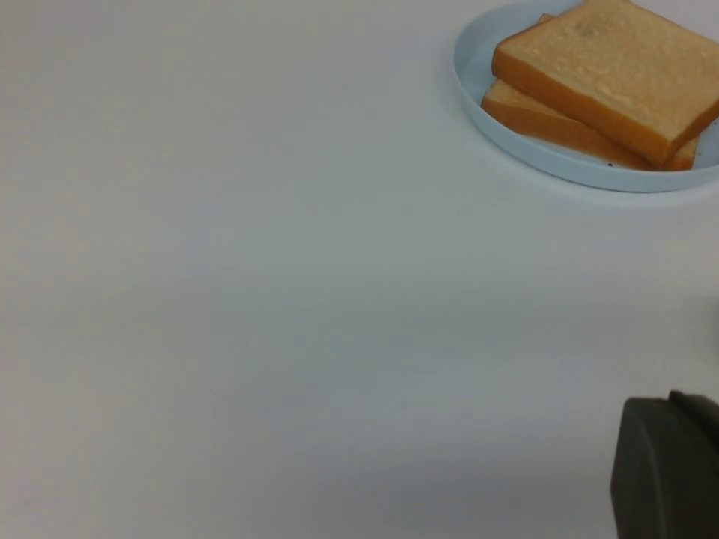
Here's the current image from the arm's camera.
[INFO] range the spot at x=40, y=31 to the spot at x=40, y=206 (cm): 16.8
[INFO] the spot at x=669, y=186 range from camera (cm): 34.0
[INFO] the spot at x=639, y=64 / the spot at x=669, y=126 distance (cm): 5.9
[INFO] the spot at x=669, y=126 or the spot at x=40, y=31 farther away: spot at x=40, y=31
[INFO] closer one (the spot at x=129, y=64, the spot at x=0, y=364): spot at x=0, y=364
